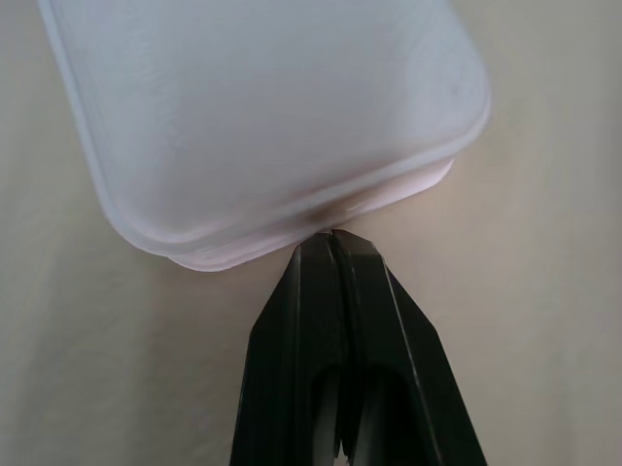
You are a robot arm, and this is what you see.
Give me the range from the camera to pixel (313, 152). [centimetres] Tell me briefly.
Pixel (313, 152) has a depth from the camera of 8 centimetres.
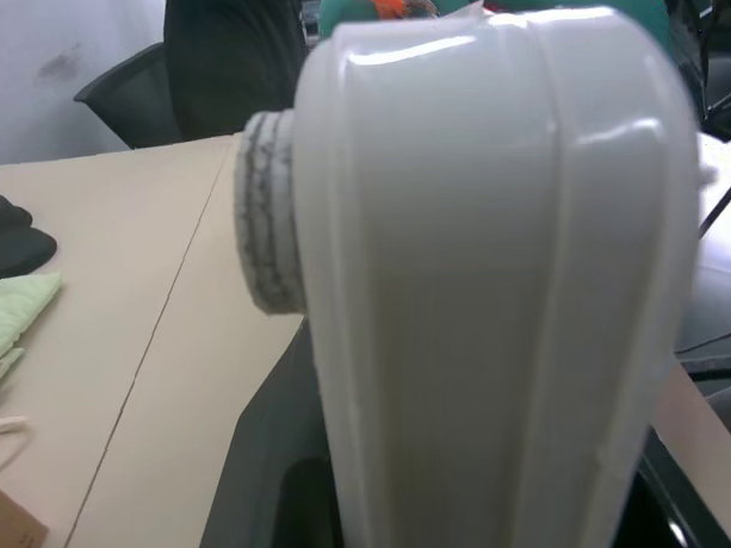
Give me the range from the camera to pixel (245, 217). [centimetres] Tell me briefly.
Pixel (245, 217) has a depth from the camera of 6 centimetres.
